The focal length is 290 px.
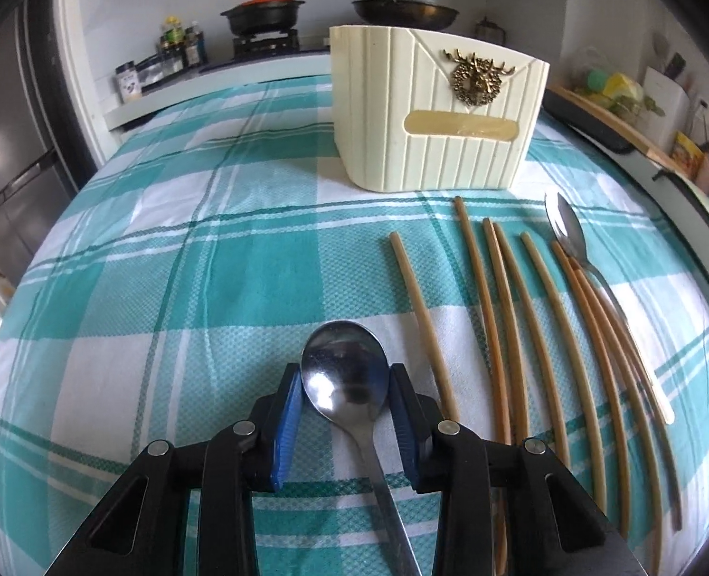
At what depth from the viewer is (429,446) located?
6.9 cm

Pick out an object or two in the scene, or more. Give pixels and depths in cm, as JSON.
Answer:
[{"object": "checked cloth", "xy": [232, 288], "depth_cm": 15.4}]

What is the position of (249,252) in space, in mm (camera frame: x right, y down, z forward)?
(-65, -22, 171)

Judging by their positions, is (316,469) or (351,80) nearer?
(316,469)

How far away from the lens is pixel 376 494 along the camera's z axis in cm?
9.1

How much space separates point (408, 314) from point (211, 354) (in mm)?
99

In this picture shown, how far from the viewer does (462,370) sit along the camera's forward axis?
124 mm

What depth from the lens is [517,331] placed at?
133 millimetres

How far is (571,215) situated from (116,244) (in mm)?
370

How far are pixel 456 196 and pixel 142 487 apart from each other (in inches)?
9.40

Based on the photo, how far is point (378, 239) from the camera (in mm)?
176

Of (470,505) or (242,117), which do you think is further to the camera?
(242,117)

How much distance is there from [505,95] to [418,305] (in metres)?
0.16

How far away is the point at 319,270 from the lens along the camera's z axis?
162mm

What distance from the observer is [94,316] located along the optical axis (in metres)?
0.14

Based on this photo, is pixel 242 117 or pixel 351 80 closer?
pixel 351 80

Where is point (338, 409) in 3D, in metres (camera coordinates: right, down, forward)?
(-0.006, 0.046, 0.106)

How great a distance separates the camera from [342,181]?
0.22 metres
